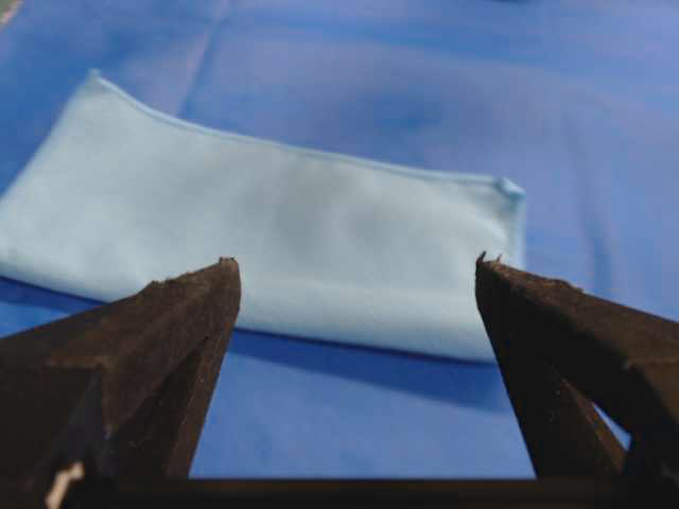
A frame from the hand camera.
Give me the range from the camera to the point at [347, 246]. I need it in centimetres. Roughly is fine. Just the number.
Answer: 39
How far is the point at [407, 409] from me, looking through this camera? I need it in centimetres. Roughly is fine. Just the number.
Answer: 34
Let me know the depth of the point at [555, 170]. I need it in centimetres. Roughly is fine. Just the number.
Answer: 46
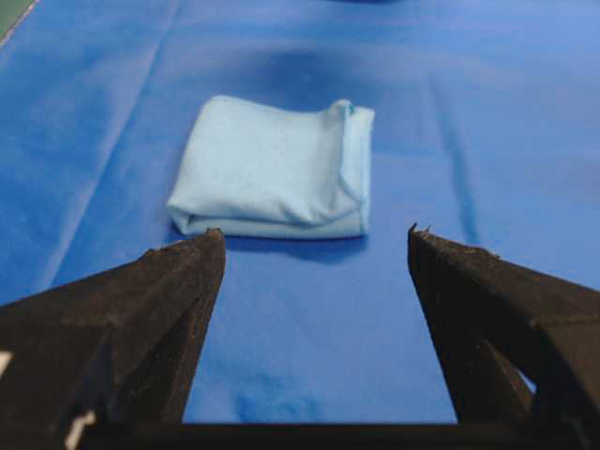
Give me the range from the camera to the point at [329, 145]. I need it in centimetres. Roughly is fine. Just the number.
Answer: 48
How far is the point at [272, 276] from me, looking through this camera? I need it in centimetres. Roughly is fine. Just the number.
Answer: 40
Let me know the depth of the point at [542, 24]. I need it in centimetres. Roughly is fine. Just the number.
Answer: 65
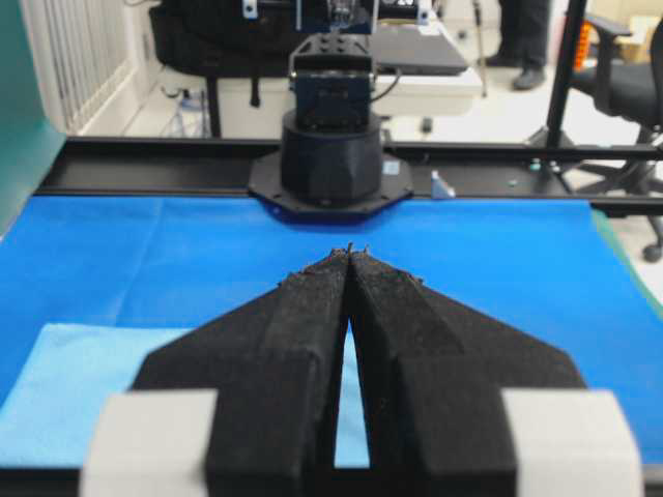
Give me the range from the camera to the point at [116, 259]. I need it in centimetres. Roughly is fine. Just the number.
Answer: 70
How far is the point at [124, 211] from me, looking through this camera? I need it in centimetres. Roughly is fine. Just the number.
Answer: 79
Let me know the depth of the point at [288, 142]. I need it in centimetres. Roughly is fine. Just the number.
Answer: 77
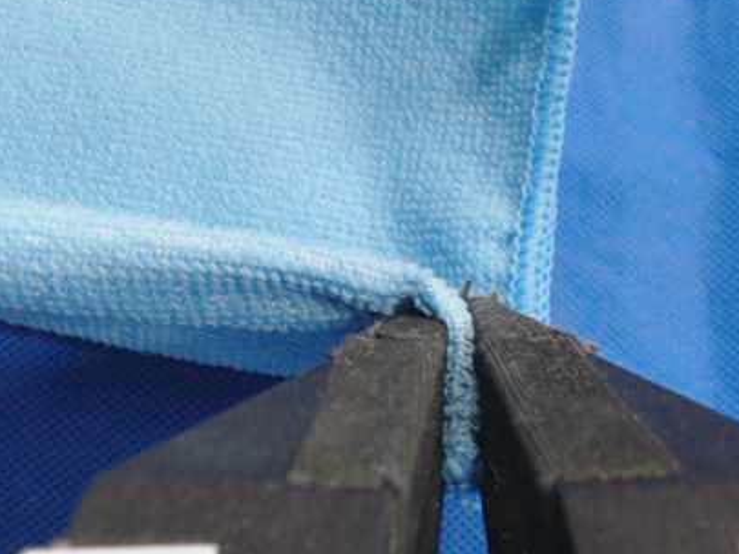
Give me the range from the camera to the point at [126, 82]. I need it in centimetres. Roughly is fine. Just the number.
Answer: 19
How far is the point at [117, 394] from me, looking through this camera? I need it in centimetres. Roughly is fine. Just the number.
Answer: 19
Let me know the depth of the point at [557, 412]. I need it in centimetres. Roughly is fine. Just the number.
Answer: 10
